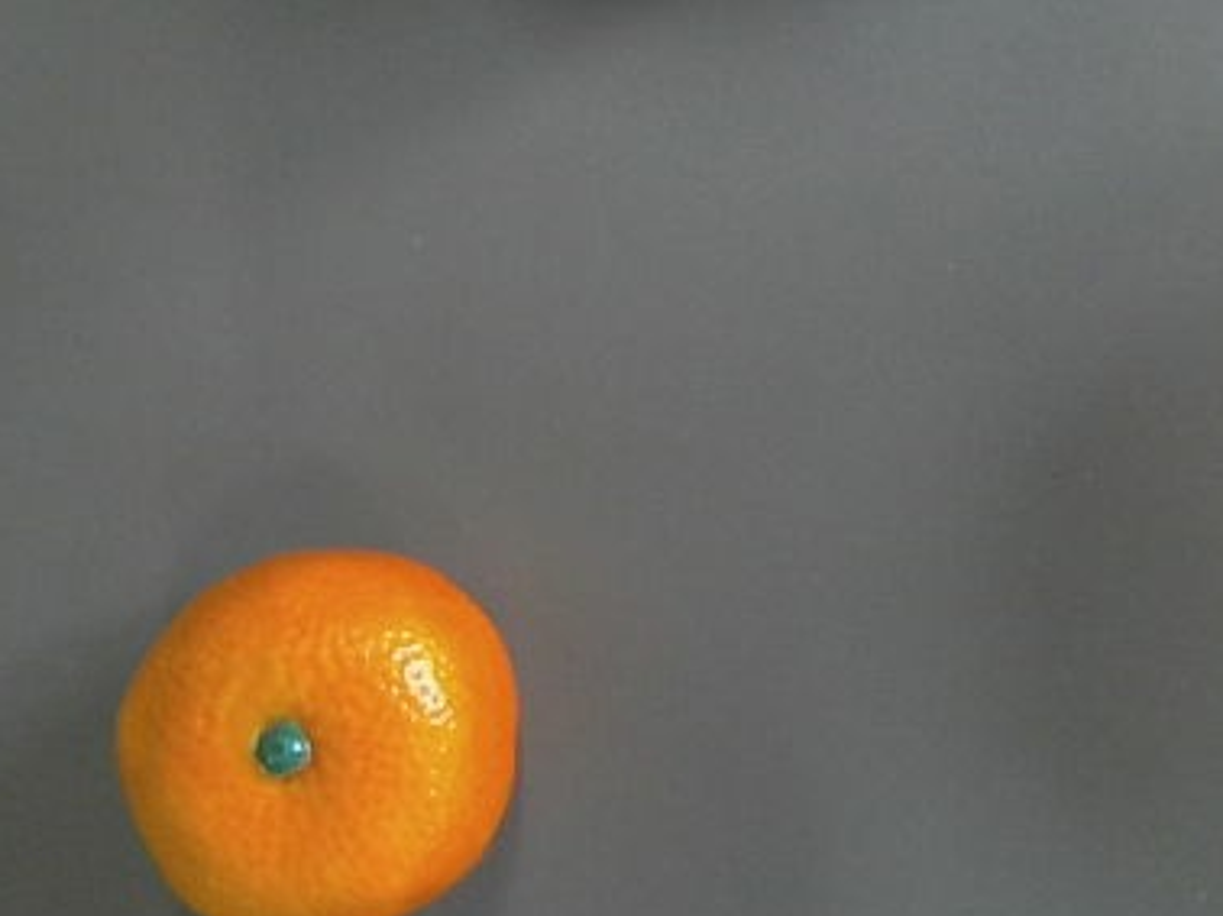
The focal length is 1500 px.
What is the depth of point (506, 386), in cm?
32.5
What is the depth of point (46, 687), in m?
0.317
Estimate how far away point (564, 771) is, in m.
0.311
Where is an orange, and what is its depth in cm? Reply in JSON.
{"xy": [321, 716], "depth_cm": 26.1}
